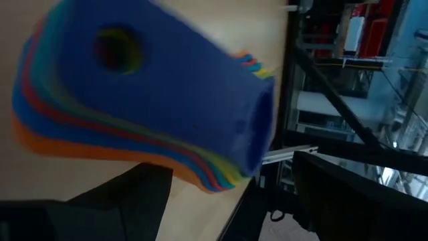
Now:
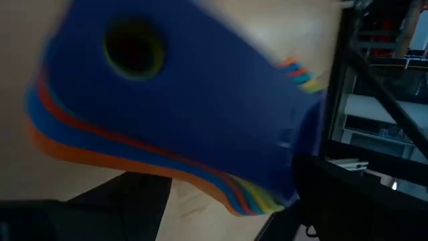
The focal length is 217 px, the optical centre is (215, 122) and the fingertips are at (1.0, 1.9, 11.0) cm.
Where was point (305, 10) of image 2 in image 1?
[257, 12]
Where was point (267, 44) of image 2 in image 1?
[226, 41]
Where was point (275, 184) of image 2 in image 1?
[240, 156]
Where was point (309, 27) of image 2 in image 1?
[262, 27]
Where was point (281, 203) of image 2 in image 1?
[246, 174]
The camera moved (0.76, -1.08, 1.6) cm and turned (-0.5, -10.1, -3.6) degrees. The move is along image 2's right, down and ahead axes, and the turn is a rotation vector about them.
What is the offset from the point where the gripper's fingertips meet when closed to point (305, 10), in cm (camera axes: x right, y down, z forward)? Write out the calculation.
Match in image 1: (257, 12)
Lens distortion: small
With the camera's turn undone = (257, 12) rotated by (0.5, 10.1, 3.6) degrees = (306, 8)
Parallax in y = 8 - 10 = -2 px, too small to triangulate
Depth by eye ≈ 26.2 cm
Right of the camera ≈ 10.9 cm
Down from the camera ≈ -13.7 cm
Offset = (right, down, depth) - fingertips = (10.9, -13.7, 26.2) - (1.0, 1.9, 11.0) = (9.9, -15.6, 15.2) cm
Between the fingers? no
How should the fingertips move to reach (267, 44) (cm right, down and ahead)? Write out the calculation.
Match in image 1: (226, 41)
Lens distortion: small
With the camera's turn undone = (226, 41) rotated by (0.5, 10.1, 3.6) degrees = (271, 39)
Parallax in y = 39 - 44 = -5 px, too small to triangulate
Depth by eye ≈ 20.6 cm
Right of the camera = (x - centre x) * depth / focal length = (267 - 215) * 20.6 / 217 = 4.9 cm
Down from the camera = (y - centre y) * depth / focal length = (44 - 122) * 20.6 / 217 = -7.4 cm
Offset = (right, down, depth) - fingertips = (4.9, -7.4, 20.6) - (1.0, 1.9, 11.0) = (3.9, -9.3, 9.6) cm
Between the fingers? no
